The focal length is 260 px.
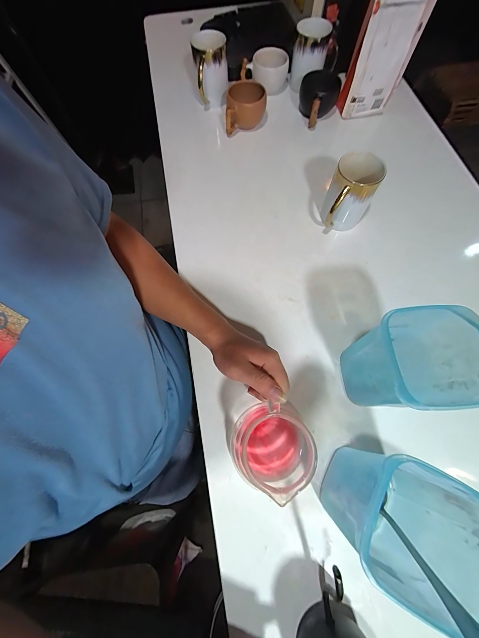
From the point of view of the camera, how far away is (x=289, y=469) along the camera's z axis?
1.133 ft

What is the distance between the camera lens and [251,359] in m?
0.32

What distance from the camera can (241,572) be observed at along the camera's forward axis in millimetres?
314

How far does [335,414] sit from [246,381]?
0.509 feet

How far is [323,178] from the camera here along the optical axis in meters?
0.52

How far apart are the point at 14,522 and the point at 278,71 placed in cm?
81.4

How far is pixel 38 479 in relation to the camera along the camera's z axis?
184 mm

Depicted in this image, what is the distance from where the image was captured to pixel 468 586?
0.21m

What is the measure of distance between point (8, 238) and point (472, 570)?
407 millimetres

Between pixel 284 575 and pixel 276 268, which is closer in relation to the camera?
pixel 284 575

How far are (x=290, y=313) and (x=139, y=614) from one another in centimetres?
96.2

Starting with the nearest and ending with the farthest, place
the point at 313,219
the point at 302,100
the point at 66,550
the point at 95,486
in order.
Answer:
the point at 95,486 < the point at 313,219 < the point at 302,100 < the point at 66,550

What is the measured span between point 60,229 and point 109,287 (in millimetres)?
54

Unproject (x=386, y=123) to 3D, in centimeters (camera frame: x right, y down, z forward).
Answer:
(33.2, -44.4, 58.7)

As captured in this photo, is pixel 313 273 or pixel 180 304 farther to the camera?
pixel 313 273

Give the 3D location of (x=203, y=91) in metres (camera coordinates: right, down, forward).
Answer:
(-0.076, -0.495, 0.562)

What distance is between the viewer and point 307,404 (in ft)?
1.21

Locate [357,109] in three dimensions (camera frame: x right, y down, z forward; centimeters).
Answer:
(26.3, -46.6, 57.7)

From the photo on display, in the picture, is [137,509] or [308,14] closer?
[308,14]

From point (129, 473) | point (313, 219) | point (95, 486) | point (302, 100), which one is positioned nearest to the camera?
point (95, 486)

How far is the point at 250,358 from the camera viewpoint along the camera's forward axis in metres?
0.32

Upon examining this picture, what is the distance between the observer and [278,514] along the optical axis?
1.089ft

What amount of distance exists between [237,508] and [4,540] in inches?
9.53
